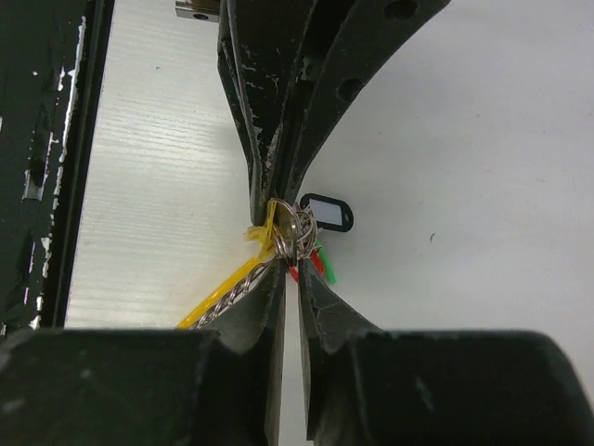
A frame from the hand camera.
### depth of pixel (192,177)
24.0 centimetres

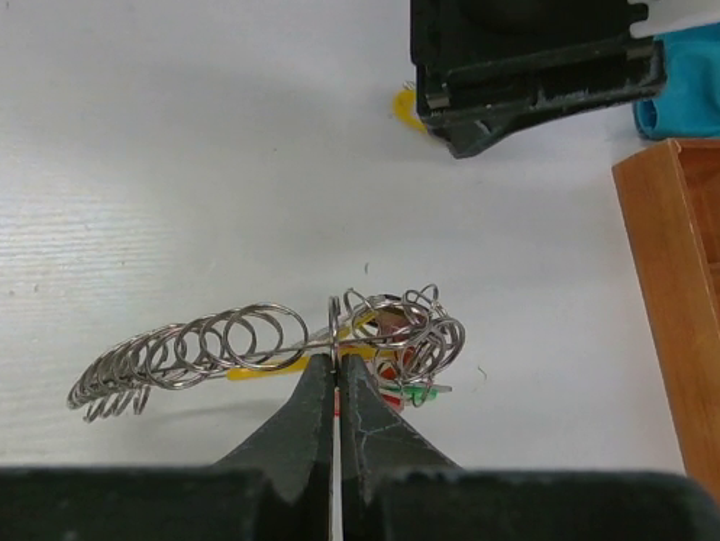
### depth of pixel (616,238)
40.7 centimetres

